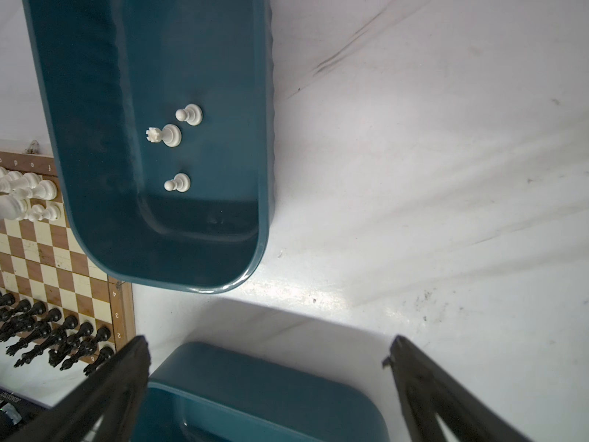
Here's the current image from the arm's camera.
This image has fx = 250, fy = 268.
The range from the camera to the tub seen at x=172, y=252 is 8 in.
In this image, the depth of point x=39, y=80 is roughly 6 in.
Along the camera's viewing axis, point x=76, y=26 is 6 in out.
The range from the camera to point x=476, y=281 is 8 in.
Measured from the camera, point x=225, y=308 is 10 in away.
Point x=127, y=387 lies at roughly 3 in from the camera.
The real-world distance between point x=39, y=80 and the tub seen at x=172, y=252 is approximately 6 in.
